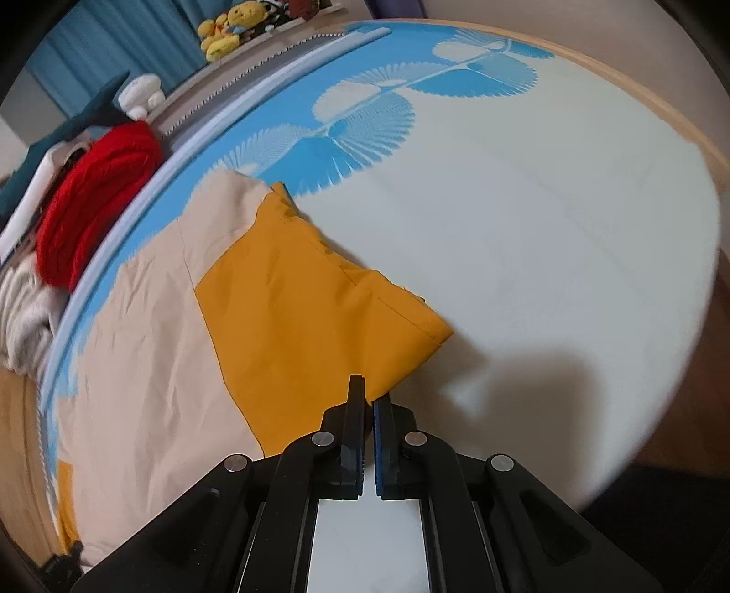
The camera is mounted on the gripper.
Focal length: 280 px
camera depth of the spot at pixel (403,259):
230 mm
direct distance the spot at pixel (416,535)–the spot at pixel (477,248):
219 mm
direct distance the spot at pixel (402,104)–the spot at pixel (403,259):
278 mm
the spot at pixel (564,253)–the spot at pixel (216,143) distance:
679 mm
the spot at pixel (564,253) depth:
188 mm
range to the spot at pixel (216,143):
496 mm
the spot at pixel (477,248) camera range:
214 mm
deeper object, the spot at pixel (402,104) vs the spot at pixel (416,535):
the spot at pixel (402,104)
